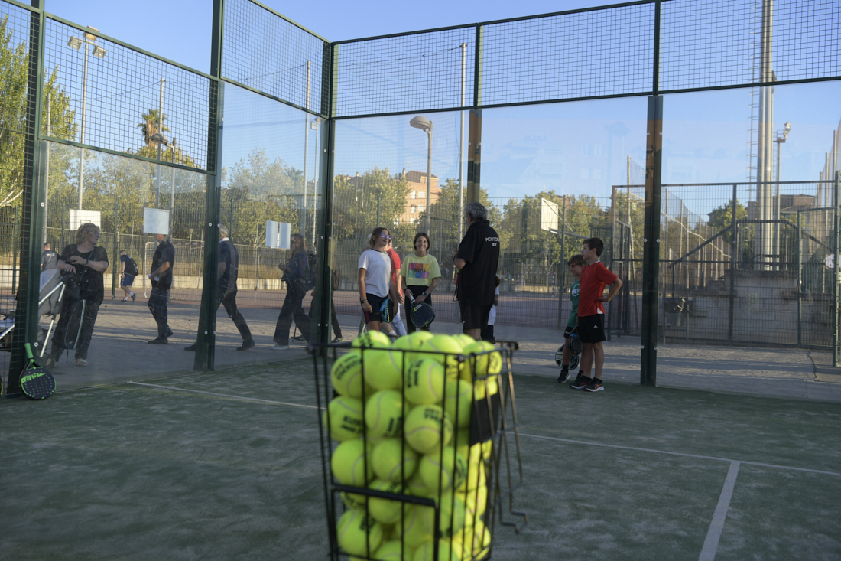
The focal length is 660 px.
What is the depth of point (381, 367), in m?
2.004
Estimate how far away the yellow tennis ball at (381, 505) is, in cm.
199.0
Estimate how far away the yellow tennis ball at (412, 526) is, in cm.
199.7
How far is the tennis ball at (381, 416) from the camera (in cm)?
196.3
